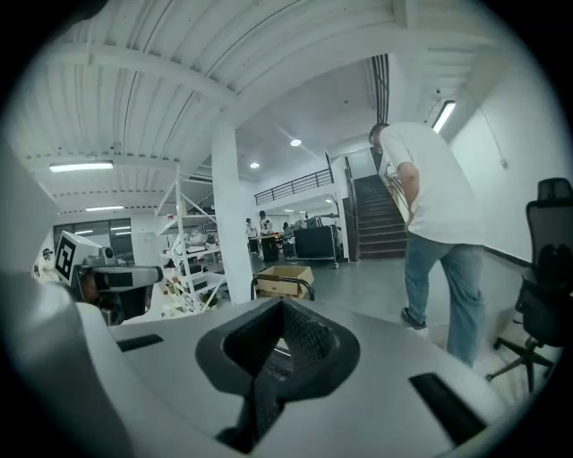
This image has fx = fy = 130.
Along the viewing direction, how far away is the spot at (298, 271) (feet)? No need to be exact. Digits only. 6
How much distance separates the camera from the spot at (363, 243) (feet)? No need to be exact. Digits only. 9
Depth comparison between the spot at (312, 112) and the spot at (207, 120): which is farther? spot at (312, 112)
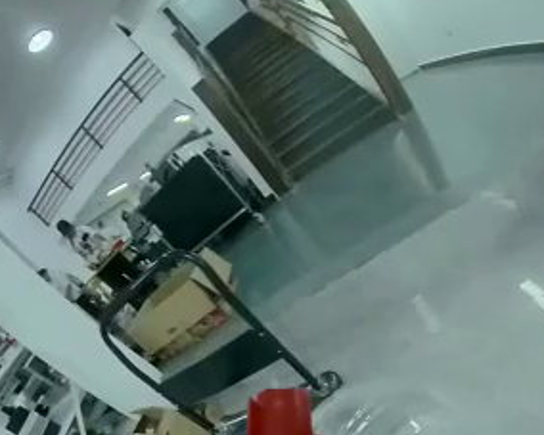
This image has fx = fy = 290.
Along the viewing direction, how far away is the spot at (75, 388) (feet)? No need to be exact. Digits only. 4
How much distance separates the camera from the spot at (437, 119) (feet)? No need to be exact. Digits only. 7
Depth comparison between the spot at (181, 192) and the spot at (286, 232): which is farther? spot at (181, 192)
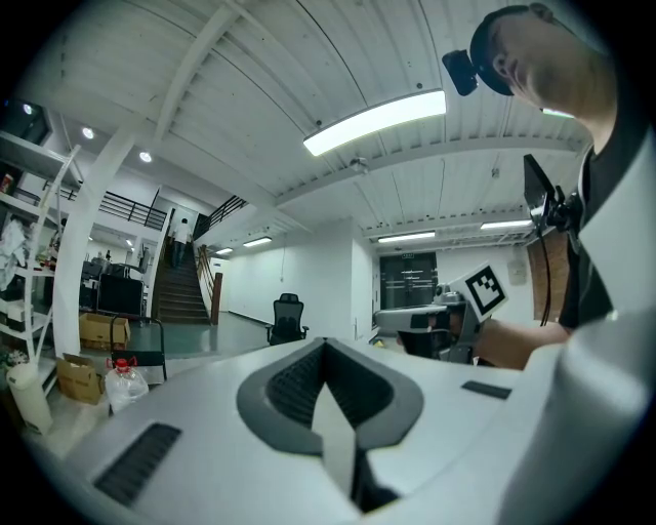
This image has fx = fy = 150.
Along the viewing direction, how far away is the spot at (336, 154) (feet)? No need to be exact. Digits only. 6
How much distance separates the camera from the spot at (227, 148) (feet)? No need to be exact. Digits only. 5
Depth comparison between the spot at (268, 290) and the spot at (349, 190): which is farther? spot at (268, 290)
